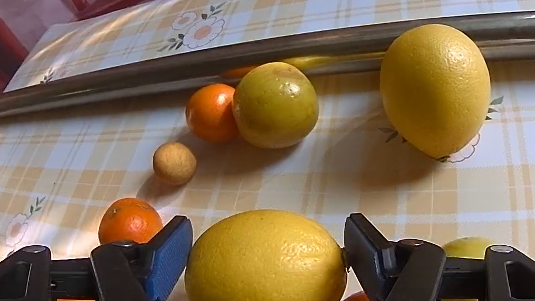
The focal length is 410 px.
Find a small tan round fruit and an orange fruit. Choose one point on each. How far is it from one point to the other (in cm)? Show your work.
Small tan round fruit: at (175, 163), depth ≈ 23.5 cm
Orange fruit: at (209, 107), depth ≈ 23.8 cm
Offset in the image plane ≈ 3.7 cm
Depth offset = 23.8 - 23.5 = 0.3 cm
Straight-line distance = √(offset in the image plane² + depth offset²) = √(3.7² + 0.3²) = 3.7 cm
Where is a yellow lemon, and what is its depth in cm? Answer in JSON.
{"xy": [432, 75], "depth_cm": 16.9}
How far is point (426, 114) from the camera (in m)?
0.174
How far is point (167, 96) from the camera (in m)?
0.307
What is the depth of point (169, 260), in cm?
10.5
